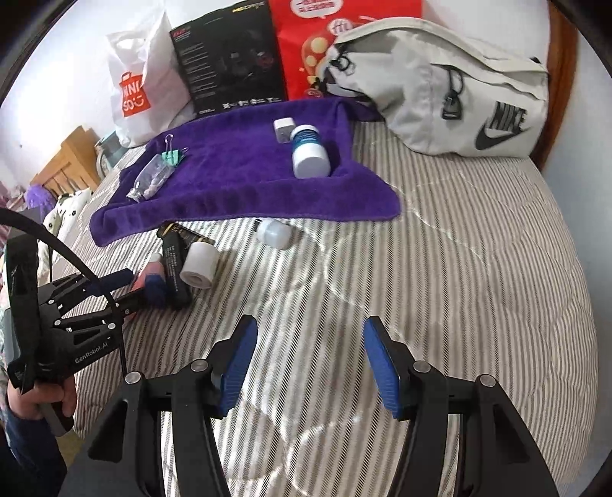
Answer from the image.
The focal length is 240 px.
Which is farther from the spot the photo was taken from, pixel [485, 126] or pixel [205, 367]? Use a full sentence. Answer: Of the two, pixel [485, 126] and pixel [205, 367], the farther is pixel [485, 126].
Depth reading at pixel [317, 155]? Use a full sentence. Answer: The z-distance from the camera to pixel [317, 155] is 211 millimeters.
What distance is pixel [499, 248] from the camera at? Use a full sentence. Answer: The distance from the camera to pixel [499, 248] is 180 millimeters.
